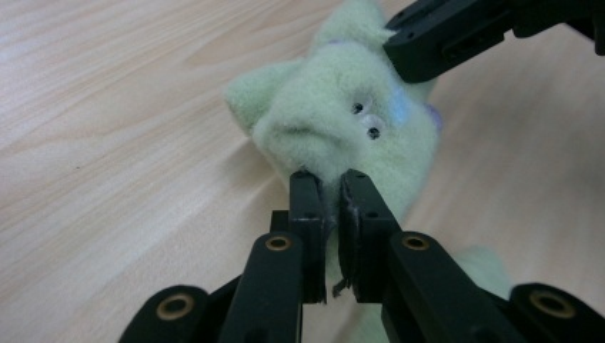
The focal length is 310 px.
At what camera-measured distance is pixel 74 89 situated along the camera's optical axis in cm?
14.1

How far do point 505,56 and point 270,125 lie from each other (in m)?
0.214

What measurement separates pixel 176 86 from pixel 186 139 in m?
0.032

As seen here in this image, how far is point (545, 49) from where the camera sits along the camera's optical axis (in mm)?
237

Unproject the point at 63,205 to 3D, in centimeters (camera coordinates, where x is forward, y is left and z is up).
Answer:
(11.8, 9.2, -1.3)

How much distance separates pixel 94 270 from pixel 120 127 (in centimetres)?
6.2

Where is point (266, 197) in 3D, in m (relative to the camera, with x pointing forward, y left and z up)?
(0.136, 0.016, -0.011)

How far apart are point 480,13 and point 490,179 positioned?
0.298ft

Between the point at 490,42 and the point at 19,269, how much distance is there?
0.187m

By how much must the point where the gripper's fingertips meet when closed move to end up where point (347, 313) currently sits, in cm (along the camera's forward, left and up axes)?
(0.5, -0.8, -4.7)

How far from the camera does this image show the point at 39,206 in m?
0.116

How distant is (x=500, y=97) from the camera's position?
7.86 inches

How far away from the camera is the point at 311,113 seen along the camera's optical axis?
3.59 inches

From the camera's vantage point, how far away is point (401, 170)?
9.9 cm

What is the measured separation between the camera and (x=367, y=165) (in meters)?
0.099

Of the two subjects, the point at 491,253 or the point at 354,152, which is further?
the point at 491,253

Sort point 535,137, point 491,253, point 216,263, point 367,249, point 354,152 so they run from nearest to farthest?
1. point 367,249
2. point 354,152
3. point 216,263
4. point 491,253
5. point 535,137

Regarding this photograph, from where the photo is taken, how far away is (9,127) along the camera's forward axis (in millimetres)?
127

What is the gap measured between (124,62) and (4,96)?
50mm

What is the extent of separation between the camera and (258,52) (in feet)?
0.578

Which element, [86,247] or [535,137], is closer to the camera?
[86,247]

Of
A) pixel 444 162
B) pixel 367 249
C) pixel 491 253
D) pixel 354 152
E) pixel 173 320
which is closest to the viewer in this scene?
pixel 173 320

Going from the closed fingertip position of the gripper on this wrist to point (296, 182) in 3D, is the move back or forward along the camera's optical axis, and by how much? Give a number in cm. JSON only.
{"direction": "back", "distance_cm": 2.2}

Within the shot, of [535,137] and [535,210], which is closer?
[535,210]

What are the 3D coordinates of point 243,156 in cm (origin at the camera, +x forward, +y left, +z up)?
(14.3, 2.7, 0.7)

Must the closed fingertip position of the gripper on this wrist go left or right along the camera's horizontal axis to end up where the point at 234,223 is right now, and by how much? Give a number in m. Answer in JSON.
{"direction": "left", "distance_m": 0.038}

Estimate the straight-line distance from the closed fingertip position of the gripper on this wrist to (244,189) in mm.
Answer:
41
